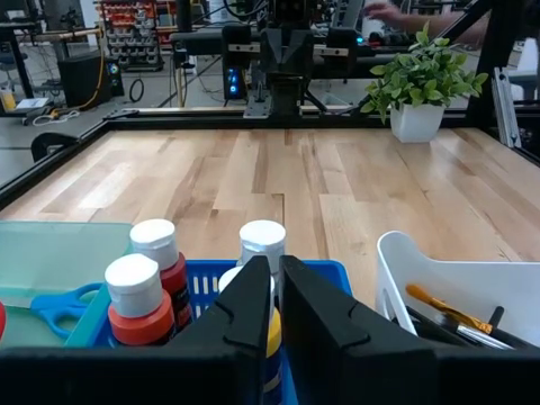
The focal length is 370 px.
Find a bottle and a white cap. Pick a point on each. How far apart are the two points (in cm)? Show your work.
Bottle: at (140, 308), depth ~ 18.0 cm
White cap: at (132, 271), depth ~ 18.3 cm
Offset in the image plane ~ 1.8 cm
Depth offset = 18.3 - 18.0 = 0.3 cm
Total distance = sqrt(offset in the image plane**2 + depth offset**2) = sqrt(1.8**2 + 0.3**2) = 1.8 cm
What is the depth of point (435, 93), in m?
0.540
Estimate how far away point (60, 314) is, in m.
0.290
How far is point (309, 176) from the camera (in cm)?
51.9
